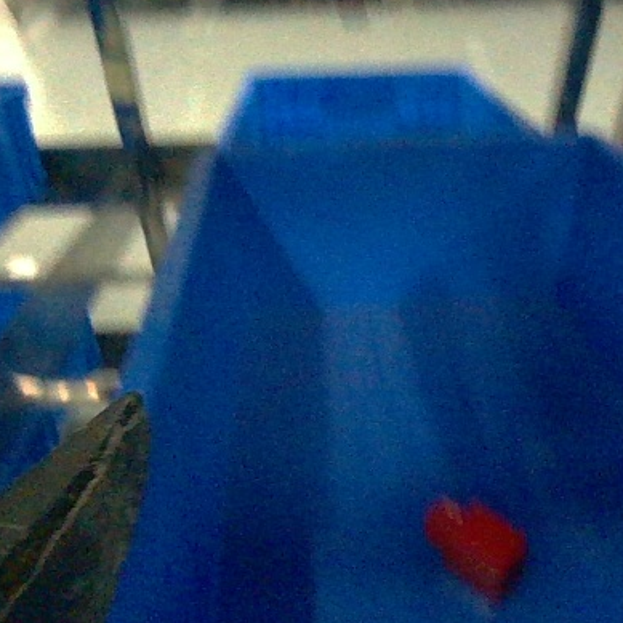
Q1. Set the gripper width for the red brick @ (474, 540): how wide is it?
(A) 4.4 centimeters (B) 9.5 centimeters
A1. A

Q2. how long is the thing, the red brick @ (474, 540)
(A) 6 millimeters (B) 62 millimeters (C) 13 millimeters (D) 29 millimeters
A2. B

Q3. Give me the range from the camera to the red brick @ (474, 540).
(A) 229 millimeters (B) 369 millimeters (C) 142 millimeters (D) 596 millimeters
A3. B

